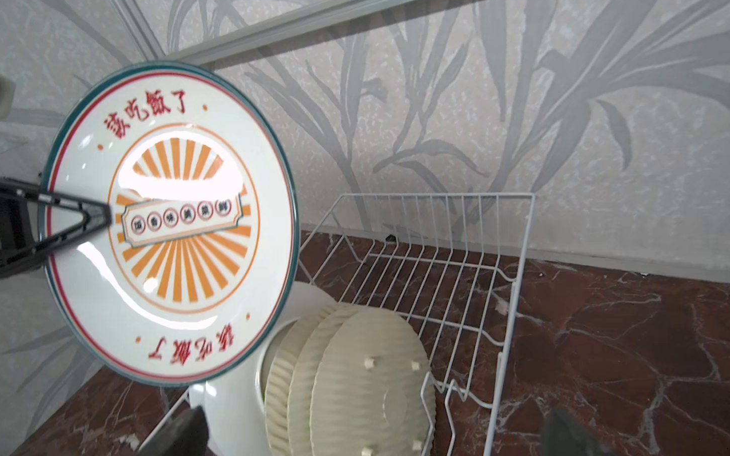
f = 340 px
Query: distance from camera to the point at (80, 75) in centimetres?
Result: around 66.4 centimetres
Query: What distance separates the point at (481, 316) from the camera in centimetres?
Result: around 47.9 centimetres
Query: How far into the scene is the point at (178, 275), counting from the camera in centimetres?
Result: around 24.4 centimetres
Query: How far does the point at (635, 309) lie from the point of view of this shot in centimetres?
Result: around 42.2 centimetres
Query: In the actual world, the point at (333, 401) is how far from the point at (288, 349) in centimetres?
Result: around 6.6 centimetres
